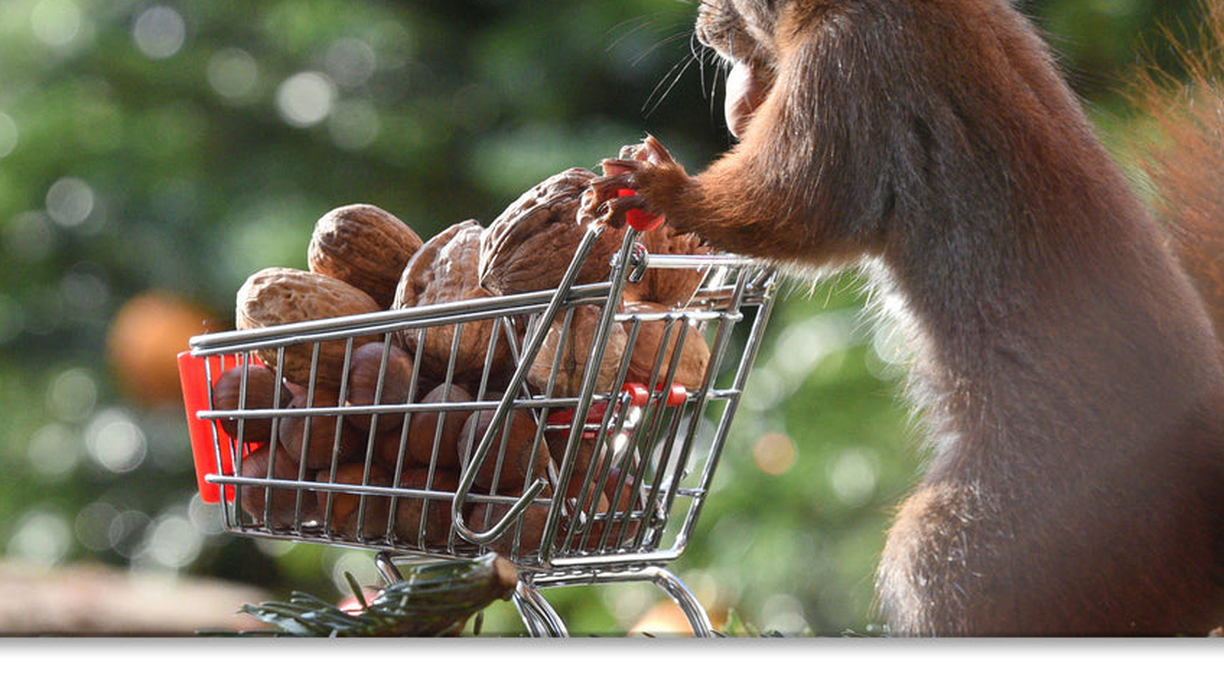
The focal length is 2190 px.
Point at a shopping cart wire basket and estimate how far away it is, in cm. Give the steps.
Location: (488, 424)
Endpoints: (195, 452), (739, 397)
Span in pixels = sqrt((739 - 195)**2 + (452 - 397)**2) = 547 px
Real span ~ 14.3 cm
Depth = focal length * real span / span in pixels = 2190 * 14.3 / 547 = 57.3 cm
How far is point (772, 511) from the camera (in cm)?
96.2
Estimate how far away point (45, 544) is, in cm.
106.5
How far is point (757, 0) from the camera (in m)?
0.612
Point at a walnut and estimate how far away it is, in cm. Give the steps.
Location: (544, 238)
Endpoints: (481, 280), (592, 178)
Span in pixels = sqrt((592 - 481)**2 + (280 - 178)**2) = 151 px
Real span ~ 3.9 cm
Depth = focal length * real span / span in pixels = 2190 * 3.9 / 151 = 56.6 cm
